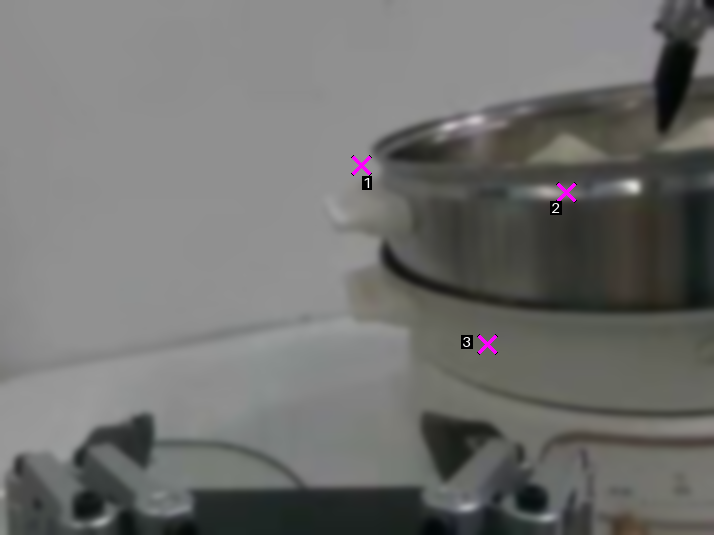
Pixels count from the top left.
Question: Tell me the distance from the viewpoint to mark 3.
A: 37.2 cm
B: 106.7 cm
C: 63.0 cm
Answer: A

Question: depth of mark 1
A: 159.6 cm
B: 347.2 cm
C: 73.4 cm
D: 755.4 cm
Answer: C

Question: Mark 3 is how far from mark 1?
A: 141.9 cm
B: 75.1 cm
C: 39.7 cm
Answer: C

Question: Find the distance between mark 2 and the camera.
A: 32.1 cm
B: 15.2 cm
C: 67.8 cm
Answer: A

